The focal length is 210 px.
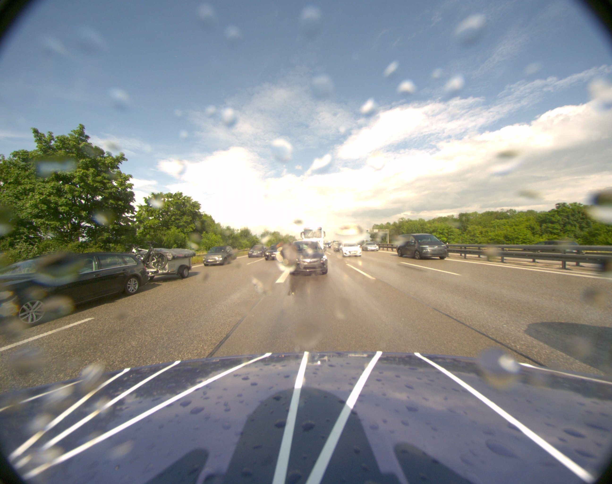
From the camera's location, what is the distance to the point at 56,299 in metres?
4.74

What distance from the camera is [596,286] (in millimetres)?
2437

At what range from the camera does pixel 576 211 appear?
50425mm

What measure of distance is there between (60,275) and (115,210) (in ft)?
43.3

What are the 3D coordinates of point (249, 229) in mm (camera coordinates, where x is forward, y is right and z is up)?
(50589, -13464, 3577)

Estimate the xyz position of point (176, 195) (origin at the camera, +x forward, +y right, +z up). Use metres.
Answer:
(30.18, -18.39, 6.88)

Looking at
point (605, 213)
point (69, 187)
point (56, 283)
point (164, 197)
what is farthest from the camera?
point (605, 213)

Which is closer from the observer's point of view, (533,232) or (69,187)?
(69,187)

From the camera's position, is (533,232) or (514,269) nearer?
(514,269)

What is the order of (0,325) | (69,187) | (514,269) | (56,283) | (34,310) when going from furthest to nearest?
(69,187)
(514,269)
(56,283)
(34,310)
(0,325)

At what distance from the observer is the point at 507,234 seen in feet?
177

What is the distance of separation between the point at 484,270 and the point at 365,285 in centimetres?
648

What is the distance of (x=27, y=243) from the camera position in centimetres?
1285

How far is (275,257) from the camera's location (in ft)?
63.7

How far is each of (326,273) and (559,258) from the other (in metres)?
10.1

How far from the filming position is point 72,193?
11.9 m

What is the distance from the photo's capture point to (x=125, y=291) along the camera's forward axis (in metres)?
6.70

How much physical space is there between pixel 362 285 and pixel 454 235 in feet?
258

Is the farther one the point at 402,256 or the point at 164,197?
the point at 164,197

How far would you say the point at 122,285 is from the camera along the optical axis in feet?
21.4

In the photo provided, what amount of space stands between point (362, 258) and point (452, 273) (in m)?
9.74

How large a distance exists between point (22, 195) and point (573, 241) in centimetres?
8487

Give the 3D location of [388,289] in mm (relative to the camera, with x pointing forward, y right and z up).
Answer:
(7202, 2723, -1492)
